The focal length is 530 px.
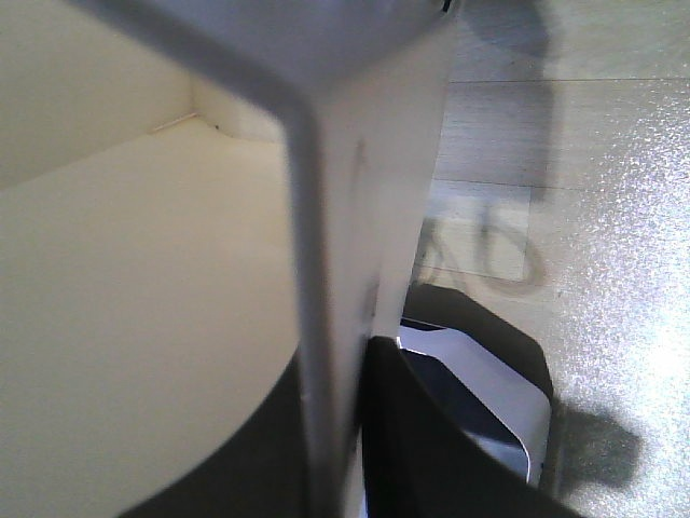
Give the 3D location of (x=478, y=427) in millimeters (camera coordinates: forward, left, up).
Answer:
(765, -189, -266)

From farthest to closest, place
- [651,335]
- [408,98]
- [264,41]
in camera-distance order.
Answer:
[651,335], [408,98], [264,41]

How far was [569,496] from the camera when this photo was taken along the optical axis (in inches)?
28.71

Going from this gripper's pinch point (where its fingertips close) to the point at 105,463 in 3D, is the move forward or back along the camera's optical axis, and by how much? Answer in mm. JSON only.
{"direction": "forward", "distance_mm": 92}

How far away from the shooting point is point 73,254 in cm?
32.1

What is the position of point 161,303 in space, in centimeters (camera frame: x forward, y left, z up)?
(29.5, 10.1, -3.4)

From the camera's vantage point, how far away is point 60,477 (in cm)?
20.4

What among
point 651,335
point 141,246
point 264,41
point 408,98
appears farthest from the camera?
point 651,335

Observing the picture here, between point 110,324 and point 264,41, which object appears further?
point 110,324

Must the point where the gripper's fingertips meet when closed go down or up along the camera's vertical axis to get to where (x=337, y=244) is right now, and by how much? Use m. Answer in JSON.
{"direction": "up", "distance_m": 0.030}

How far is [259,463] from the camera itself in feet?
0.230

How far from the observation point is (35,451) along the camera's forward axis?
20.9 cm

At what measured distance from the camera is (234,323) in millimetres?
294

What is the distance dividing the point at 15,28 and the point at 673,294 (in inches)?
27.22

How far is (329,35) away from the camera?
102mm

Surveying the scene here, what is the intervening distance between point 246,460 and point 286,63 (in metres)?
0.053

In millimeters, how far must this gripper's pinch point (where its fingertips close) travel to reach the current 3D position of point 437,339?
688

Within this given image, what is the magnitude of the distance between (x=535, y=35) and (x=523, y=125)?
0.105m

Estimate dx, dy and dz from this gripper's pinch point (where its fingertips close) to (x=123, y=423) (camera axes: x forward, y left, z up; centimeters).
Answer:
(10.7, 9.4, -4.7)

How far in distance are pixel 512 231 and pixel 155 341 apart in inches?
21.43

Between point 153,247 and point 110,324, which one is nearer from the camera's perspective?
point 110,324

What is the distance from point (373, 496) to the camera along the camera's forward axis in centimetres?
7.6

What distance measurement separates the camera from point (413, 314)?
0.812 meters

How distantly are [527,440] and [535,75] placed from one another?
0.483m

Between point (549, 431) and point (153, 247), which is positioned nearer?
point (153, 247)

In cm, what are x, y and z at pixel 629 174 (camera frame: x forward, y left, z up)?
(63.0, -33.1, 7.9)

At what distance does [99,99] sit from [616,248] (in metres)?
0.584
